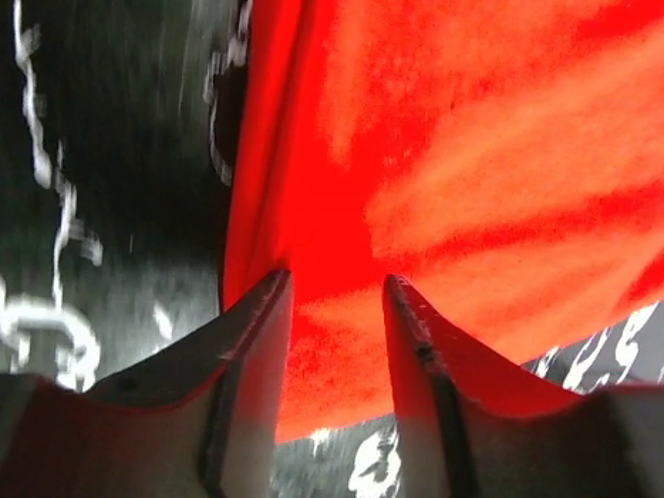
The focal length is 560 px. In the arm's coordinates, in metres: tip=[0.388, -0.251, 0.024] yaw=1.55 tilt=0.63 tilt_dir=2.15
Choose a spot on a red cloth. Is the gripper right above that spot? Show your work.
Red cloth: pixel (519, 73)
Where the gripper would land: (319, 274)
Gap right in the picture ≈ 0.065 m
Gap up in the picture ≈ 0.048 m
Picture right, in the arm's axes = (cos(yaw), sin(yaw)) = (cos(1.55), sin(1.55)) = (0.021, 1.000)
Picture up, in the arm's axes = (-sin(yaw), cos(yaw)) = (-1.000, 0.021)
Move = gap right * picture right + gap up * picture up = 0.065 * (0.021, 1.000) + 0.048 * (-1.000, 0.021) = (-0.047, 0.066) m
Goal = tip + move = (0.388, -0.251) + (-0.047, 0.066) = (0.341, -0.185) m
Distance to move = sqrt((-0.047)^2 + 0.066^2) = 0.081 m
Lined up (within 0.02 m)? 0.081 >= 0.02, so no
